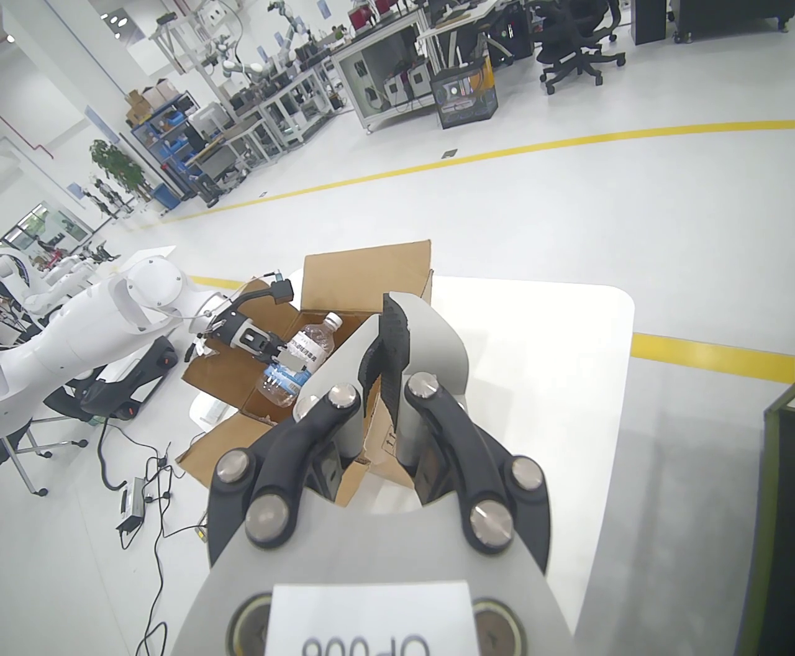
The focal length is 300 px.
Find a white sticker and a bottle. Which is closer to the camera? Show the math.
White sticker: at (410, 618), depth ≈ 4.3 cm
Bottle: at (280, 383), depth ≈ 47.2 cm
Depths: 4.3 < 47.2
Closer to the camera: white sticker
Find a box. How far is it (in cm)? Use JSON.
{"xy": [349, 283], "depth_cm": 56.3}
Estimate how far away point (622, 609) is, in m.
0.664
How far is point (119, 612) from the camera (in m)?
1.182
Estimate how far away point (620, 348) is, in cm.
46.3
